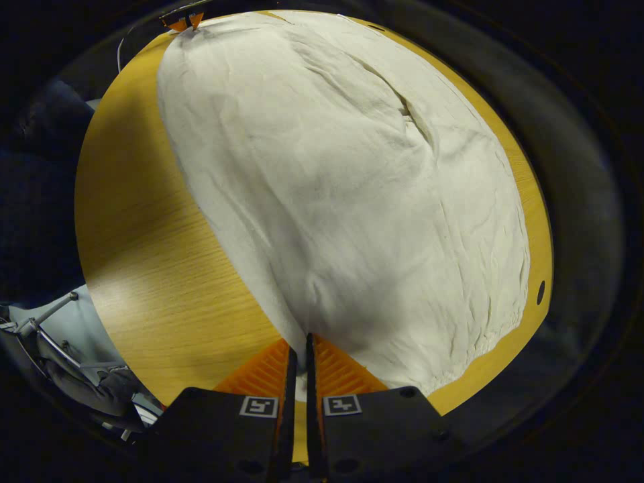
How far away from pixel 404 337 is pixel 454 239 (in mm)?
104

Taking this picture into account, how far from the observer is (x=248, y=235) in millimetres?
133

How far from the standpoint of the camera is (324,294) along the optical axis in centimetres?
14.1

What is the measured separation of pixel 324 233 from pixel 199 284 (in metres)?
0.098

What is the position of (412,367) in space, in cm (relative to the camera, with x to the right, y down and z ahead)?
(8.7, 12.8, 15.2)

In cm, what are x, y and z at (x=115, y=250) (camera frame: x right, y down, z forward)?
(-17.4, 0.7, 11.8)

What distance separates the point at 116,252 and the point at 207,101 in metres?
0.172

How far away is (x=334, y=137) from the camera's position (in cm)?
14.9

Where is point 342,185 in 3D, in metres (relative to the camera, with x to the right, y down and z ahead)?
(0.015, -0.045, 0.149)

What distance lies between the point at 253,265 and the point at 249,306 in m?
0.036

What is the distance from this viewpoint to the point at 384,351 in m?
0.147

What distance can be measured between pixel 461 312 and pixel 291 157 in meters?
0.212

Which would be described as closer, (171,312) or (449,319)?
(171,312)

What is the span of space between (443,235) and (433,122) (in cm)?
13.9

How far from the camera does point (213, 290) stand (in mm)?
134

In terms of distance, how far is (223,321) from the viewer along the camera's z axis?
134 mm

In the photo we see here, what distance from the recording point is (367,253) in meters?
0.149

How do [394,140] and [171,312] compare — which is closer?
[171,312]

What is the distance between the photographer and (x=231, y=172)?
133 millimetres

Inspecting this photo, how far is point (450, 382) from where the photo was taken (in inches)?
6.46
